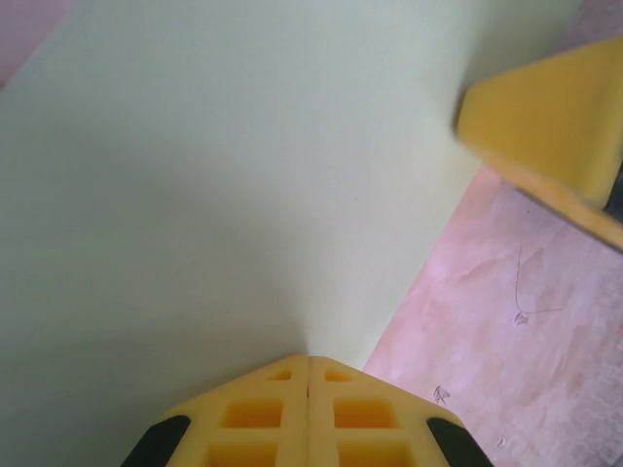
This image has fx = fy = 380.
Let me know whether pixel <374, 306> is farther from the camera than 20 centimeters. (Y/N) N
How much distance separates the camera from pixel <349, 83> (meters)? 0.080 meters
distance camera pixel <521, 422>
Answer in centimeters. 19.6 centimeters
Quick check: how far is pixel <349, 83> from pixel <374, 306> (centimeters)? 5.7 centimeters
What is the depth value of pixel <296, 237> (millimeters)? 83 millimeters
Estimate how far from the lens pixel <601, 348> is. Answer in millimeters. 247 millimeters
